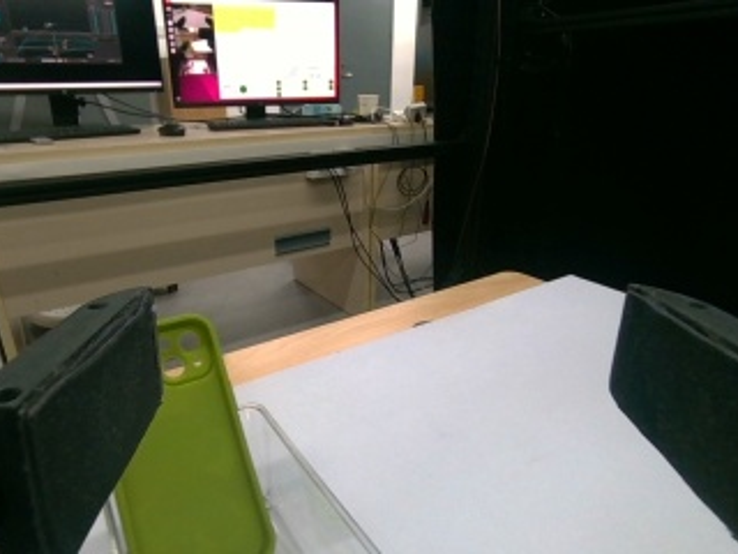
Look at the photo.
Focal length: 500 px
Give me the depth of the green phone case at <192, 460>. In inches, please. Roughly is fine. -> 11
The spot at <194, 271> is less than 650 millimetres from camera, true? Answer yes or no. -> No
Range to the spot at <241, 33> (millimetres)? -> 1683
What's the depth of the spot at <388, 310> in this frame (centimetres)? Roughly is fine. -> 67
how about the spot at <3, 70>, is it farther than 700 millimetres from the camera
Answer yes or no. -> Yes
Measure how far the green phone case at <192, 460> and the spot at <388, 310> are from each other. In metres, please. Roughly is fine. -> 0.41
